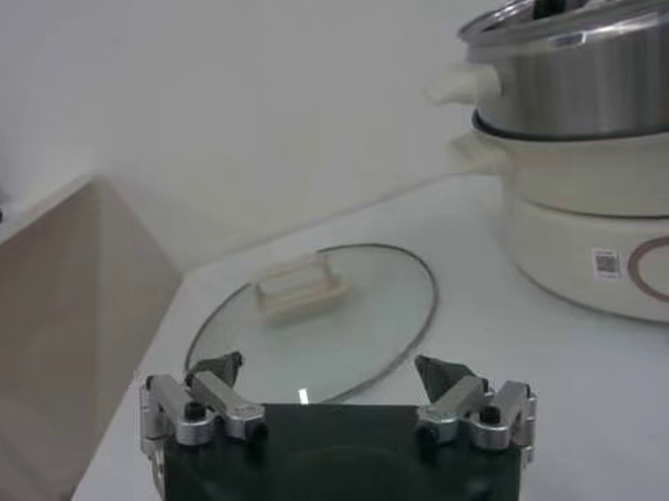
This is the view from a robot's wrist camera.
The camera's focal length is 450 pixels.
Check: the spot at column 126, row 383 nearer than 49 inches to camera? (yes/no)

Yes

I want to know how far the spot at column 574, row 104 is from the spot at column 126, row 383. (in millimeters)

844 millimeters

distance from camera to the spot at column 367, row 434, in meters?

0.149 meters

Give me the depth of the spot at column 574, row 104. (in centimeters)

27.1 centimeters

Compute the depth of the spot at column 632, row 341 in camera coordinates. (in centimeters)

32.0 centimeters

